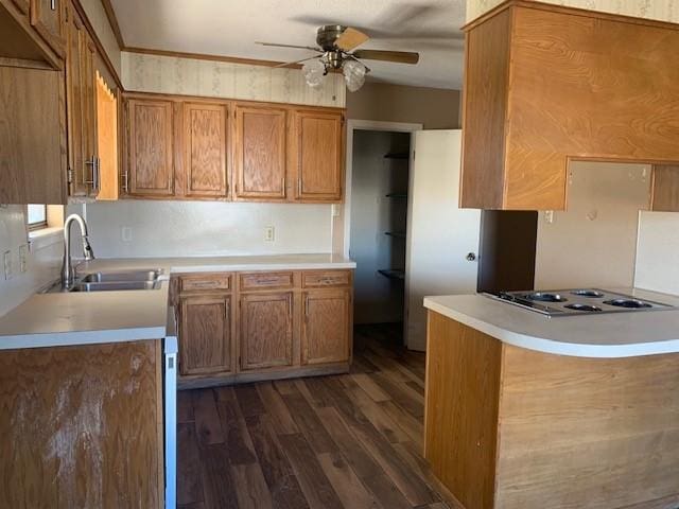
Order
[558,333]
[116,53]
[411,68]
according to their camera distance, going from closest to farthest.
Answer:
[558,333]
[116,53]
[411,68]

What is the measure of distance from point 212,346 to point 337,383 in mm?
962

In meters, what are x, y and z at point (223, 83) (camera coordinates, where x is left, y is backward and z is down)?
(0.87, -3.78, -1.28)

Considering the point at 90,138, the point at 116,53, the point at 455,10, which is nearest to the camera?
the point at 90,138

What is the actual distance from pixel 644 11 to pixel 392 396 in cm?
263

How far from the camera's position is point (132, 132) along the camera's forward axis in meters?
3.59

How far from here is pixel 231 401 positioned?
3402mm

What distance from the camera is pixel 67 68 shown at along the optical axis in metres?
1.86

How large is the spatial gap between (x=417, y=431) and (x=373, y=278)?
106 inches

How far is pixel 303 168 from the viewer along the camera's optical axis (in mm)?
3963

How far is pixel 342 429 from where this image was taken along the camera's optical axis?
300cm

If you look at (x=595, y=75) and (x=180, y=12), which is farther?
(x=180, y=12)

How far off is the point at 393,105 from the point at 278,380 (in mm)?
2685

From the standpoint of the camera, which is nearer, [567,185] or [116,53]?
[567,185]

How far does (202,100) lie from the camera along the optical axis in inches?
146

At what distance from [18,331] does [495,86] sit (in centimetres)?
197

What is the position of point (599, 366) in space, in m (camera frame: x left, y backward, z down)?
(-1.03, -2.00, 0.44)

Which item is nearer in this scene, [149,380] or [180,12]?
[149,380]

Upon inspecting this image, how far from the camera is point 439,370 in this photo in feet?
7.70

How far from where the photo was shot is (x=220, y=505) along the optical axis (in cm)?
225

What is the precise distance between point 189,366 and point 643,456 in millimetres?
2749

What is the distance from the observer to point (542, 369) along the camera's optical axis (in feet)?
6.32

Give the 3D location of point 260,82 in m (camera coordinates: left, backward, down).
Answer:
(0.60, -3.85, -1.32)
